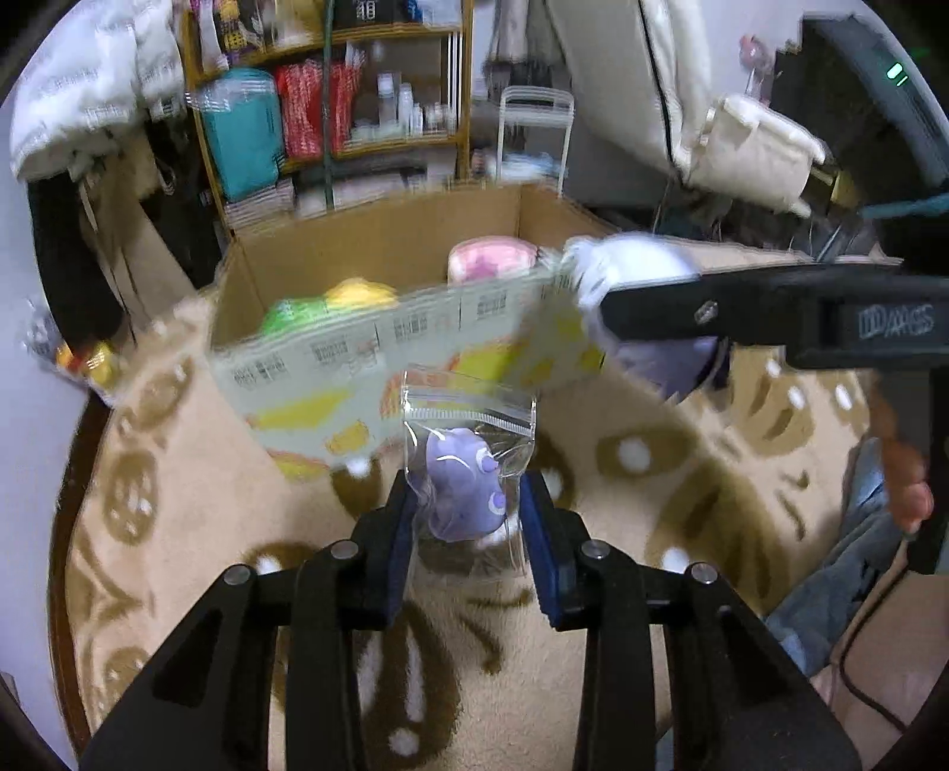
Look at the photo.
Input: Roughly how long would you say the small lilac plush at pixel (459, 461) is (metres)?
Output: close to 0.043 metres
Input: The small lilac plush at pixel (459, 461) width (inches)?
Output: About 1.0 inches.
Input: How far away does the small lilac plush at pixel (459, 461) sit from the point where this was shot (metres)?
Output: Roughly 0.136 metres from the viewpoint.
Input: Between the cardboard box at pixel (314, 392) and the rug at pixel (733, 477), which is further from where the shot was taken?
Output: The rug sits farther back.
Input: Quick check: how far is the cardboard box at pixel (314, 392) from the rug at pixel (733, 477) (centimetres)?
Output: Approximately 31.7 centimetres.
